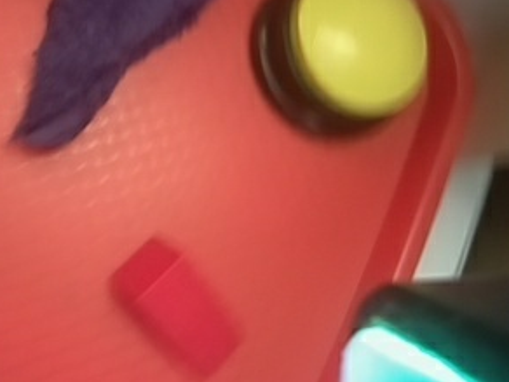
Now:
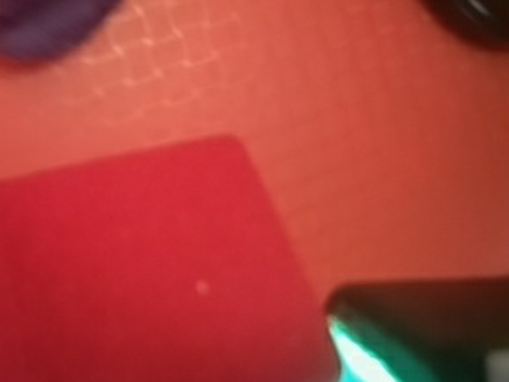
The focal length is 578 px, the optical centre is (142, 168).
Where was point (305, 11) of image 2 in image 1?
[202, 121]
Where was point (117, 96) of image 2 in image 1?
[92, 170]
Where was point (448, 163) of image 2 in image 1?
[303, 211]
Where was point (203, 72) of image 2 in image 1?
[142, 156]
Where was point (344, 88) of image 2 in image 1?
[229, 165]
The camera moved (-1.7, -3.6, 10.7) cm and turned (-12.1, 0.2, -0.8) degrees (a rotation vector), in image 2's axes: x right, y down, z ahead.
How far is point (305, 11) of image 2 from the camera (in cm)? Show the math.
Same point in image 1: (202, 121)
Lens distortion: small
With the camera's turn undone = (202, 121) rotated by (12.1, -0.2, 0.8) degrees = (204, -5)
Parallax in x = 204 - 305 = -101 px
Pixels from centre = 204 - 142 = 62 px
Depth = (focal length * move right - pixels from centre * move ahead) / parallax = (578 * (-1.7) - 62 * 10.7) / (-101) = (-982.6 - 663.4) / (-101) = -1646 / (-101) = 16.3 cm
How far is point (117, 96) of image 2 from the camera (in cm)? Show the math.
Same point in image 1: (92, 170)
Lens distortion: small
With the camera's turn undone = (92, 170) rotated by (12.1, -0.2, 0.8) degrees = (90, 45)
Parallax in y = 45 - 96 = -51 px
Pixels from centre = 45 - 168 = -123 px
Depth = (focal length * move down - pixels from centre * move ahead) / parallax = (578 * (-3.6) - (-123) * 10.7) / (-51) = (-2080.8 - (-1316.1)) / (-51) = -764.7 / (-51) = 15.0 cm
